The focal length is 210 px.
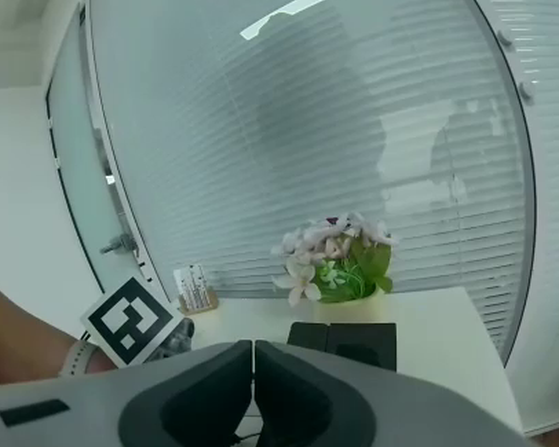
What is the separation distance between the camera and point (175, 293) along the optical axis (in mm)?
721

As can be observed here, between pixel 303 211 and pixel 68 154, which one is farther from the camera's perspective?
pixel 68 154

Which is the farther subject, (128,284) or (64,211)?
(64,211)

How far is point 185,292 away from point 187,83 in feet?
1.890

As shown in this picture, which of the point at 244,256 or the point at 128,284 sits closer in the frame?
the point at 128,284

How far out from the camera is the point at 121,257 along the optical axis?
2.610 feet

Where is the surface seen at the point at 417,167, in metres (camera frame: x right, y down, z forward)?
(0.252, -0.103, 0.345)

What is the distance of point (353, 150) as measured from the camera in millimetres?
381

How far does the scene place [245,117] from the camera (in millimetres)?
435

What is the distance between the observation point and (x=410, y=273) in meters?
0.396

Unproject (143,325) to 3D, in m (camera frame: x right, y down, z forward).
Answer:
(-0.104, 0.079, 0.129)

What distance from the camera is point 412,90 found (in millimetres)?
308

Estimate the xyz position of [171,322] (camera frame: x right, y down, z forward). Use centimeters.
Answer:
(-8.3, 7.8, 13.8)

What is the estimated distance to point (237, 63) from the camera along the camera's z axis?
1.319 ft

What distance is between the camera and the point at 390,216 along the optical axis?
38.8 cm

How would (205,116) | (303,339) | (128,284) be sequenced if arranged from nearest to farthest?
(128,284) → (303,339) → (205,116)

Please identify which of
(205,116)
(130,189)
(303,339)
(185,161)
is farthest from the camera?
(130,189)

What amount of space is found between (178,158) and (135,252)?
1.488ft

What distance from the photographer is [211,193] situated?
1.732ft

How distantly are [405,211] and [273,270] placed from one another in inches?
12.98

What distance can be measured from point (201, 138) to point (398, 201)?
0.472 m

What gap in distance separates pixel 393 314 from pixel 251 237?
35.9 centimetres

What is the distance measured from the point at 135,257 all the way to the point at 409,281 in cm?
91.9
